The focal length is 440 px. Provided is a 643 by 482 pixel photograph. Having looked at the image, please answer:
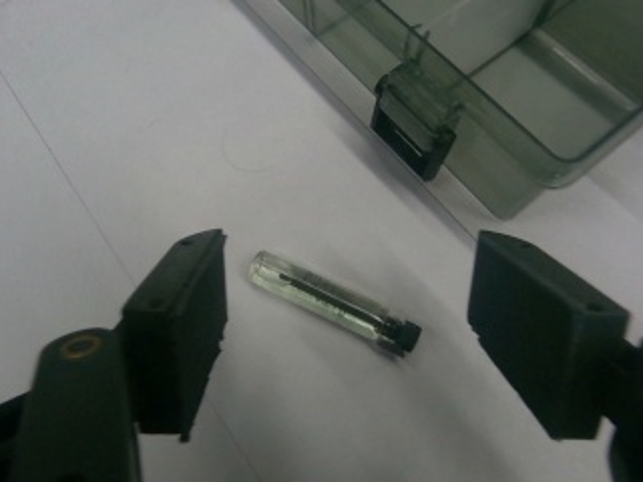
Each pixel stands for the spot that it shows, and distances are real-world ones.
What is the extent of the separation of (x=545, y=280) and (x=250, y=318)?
85mm

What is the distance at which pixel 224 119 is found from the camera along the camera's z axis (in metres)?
0.154

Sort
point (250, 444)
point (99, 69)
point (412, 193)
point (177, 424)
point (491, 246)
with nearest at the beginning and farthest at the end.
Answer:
point (177, 424), point (491, 246), point (250, 444), point (412, 193), point (99, 69)

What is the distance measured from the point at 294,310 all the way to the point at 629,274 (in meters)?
0.100

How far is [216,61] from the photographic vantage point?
162 millimetres

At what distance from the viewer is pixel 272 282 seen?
13.1 cm

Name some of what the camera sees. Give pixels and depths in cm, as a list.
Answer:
- black cap (410, 336): 12.0 cm
- black latch (412, 119): 11.9 cm
- box (527, 91): 15.0 cm

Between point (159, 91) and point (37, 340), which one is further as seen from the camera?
point (159, 91)

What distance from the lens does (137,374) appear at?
66mm

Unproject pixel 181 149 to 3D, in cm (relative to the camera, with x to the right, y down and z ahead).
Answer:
(-4.9, -3.2, 15.1)

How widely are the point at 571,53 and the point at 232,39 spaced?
12.2 centimetres

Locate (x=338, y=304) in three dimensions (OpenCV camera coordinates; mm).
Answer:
(5, 18, 125)

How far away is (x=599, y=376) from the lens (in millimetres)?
68

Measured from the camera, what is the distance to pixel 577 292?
0.070 m

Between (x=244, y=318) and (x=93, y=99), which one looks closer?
(x=244, y=318)

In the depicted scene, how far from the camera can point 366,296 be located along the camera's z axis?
13.2 cm

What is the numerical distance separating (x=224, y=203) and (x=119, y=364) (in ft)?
0.294

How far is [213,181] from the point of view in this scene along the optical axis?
14.6 cm
